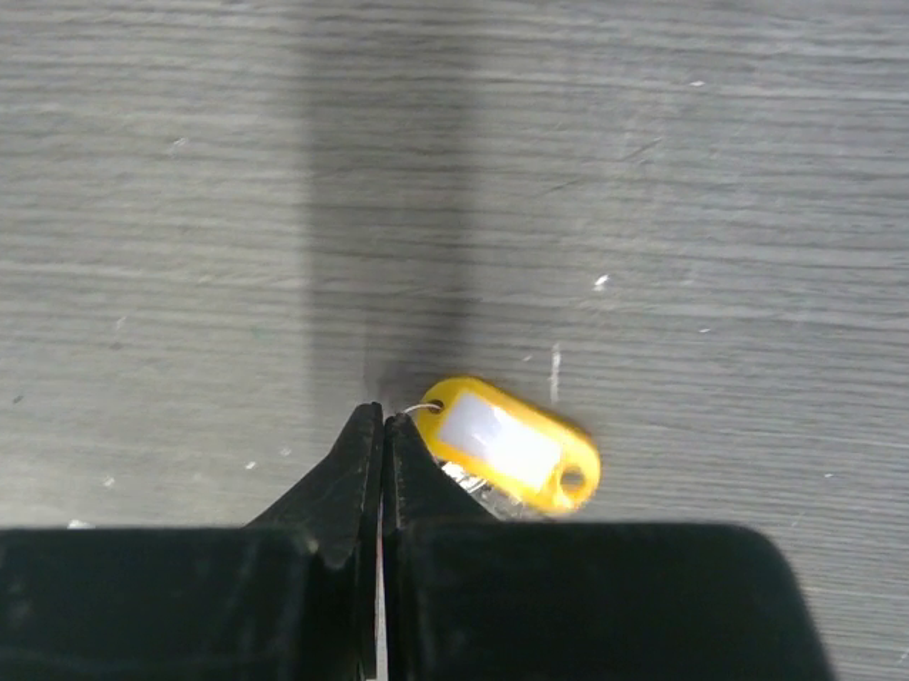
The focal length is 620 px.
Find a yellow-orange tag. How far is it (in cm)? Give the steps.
Position in the image: (489, 433)
Edges: (490, 482), (528, 405)
Apparent size = √((528 - 490)² + (482 - 405)²) = 86 px
Actual size ≈ 2.2 cm
Distance from the camera = focal length × actual size / apparent size = 620 × 2.2 / 86 = 15.9 cm
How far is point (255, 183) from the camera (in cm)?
13.0
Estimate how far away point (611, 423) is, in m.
0.152
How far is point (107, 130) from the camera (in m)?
0.127
